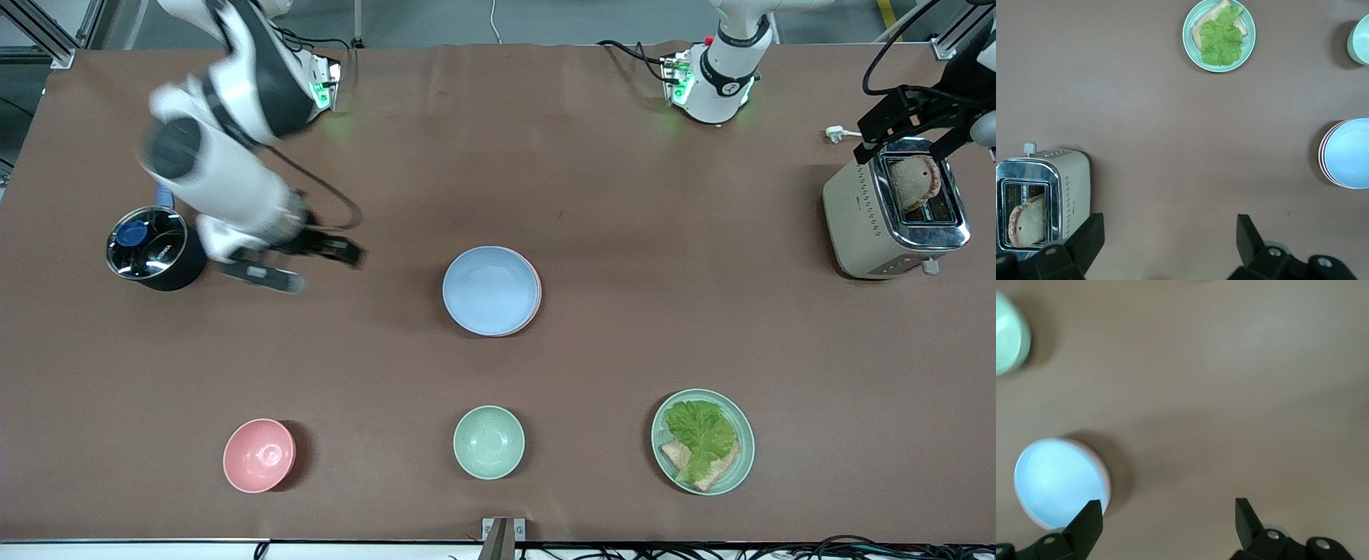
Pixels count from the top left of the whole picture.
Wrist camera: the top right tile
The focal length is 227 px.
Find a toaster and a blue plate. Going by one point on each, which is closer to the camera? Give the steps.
Toaster: at (1073, 189), depth ~ 56.1 cm
Blue plate: at (1351, 153), depth ~ 65.7 cm
Comparison: 56.1 < 65.7
Closer to the camera: toaster
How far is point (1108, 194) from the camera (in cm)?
67.7
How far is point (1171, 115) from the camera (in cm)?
65.4
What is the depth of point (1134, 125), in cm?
65.7
